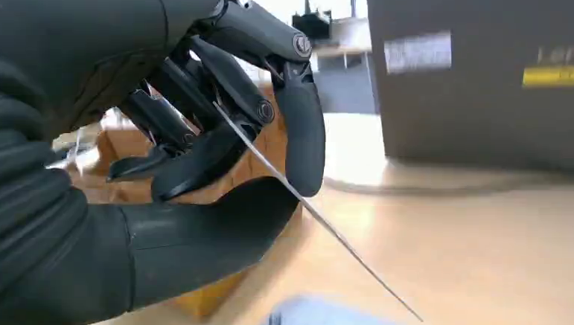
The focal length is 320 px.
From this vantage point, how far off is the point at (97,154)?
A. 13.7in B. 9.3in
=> A. 13.7in
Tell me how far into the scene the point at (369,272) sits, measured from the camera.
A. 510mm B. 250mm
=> B. 250mm
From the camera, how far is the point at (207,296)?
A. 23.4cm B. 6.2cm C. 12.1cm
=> A. 23.4cm
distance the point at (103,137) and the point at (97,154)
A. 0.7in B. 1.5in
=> A. 0.7in
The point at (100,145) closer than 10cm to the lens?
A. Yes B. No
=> B. No
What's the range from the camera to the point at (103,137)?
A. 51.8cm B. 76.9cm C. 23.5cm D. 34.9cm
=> D. 34.9cm
